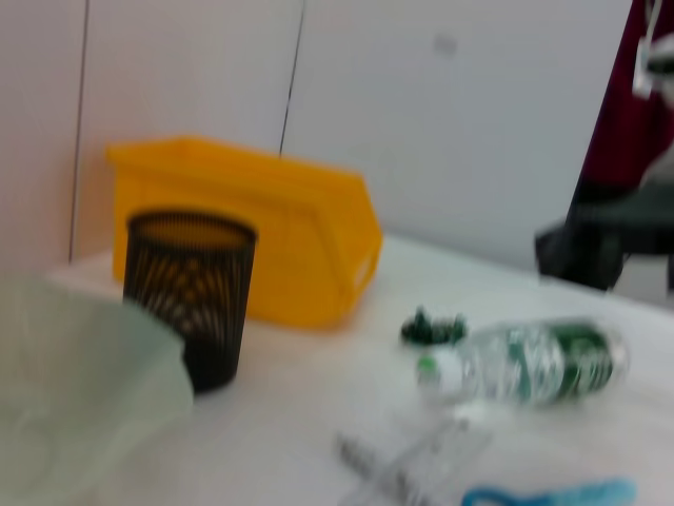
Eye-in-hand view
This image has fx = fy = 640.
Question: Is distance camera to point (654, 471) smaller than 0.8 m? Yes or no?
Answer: Yes

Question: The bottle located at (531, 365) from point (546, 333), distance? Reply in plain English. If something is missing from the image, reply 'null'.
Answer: Looks like 0.037 m.

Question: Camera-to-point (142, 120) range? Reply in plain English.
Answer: Roughly 0.615 m from the viewpoint.

